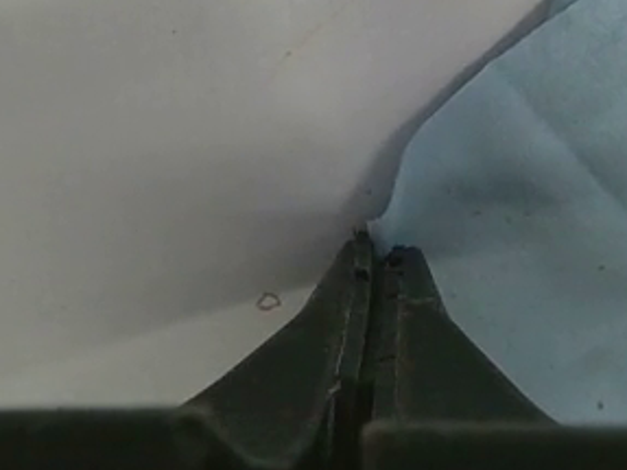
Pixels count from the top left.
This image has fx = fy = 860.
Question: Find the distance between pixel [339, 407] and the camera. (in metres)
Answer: 0.081 m

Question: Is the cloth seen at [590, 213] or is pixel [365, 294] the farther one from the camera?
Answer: The cloth seen at [590, 213]

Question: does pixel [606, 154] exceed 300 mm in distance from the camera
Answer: Nope

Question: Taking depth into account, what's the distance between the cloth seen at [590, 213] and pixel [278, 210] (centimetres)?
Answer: 5.9 cm

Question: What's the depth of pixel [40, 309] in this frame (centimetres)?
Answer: 14.1 cm

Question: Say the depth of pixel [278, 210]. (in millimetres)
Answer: 141 mm

